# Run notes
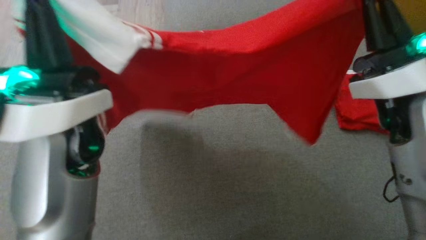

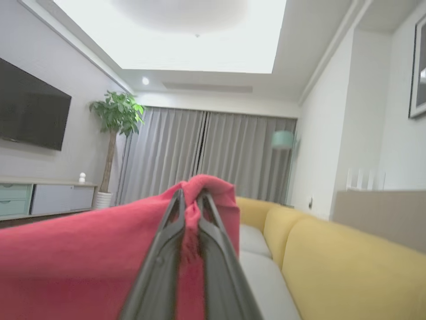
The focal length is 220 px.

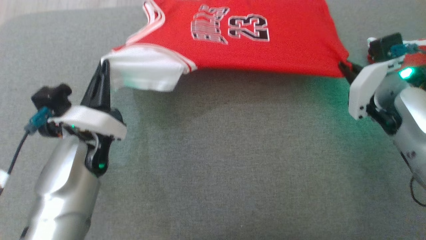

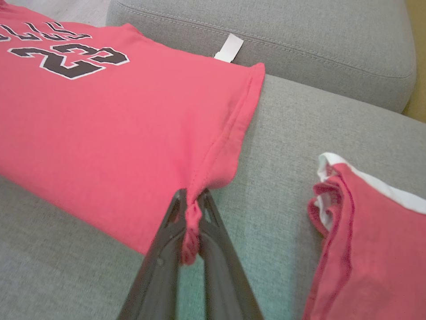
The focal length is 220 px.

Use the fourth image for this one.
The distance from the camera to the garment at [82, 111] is 0.5 feet.
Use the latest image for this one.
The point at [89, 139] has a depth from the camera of 0.5 feet.
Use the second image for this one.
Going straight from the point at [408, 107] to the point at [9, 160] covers 10.9 feet.
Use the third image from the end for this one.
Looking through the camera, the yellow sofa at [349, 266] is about 2.2 feet away.
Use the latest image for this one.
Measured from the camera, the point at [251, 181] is 0.6 feet away.
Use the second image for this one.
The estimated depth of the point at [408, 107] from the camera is 4.8 feet.
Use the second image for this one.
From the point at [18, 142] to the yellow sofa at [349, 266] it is 9.1 feet.
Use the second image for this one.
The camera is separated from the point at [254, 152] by 12.1 feet.
